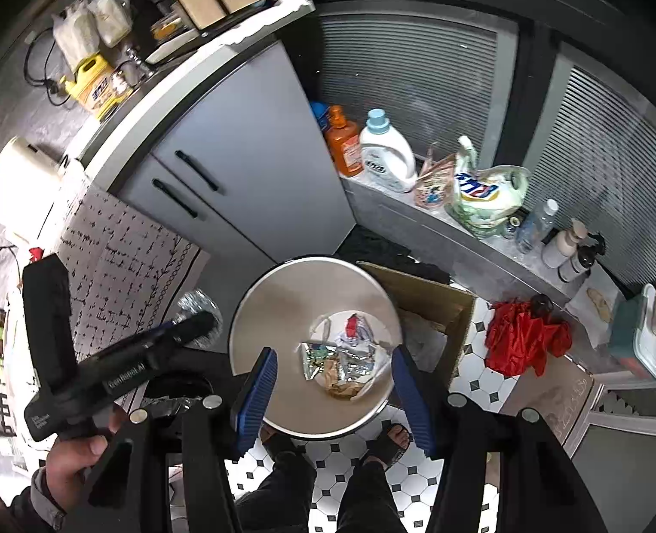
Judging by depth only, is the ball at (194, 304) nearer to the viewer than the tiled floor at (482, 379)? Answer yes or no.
yes
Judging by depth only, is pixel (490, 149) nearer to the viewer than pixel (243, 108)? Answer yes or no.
no
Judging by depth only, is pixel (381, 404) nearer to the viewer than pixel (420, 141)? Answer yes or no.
yes
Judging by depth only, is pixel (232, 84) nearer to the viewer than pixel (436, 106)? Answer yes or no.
yes
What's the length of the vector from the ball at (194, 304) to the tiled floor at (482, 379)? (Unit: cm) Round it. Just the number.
99
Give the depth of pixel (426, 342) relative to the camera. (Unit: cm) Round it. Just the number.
77
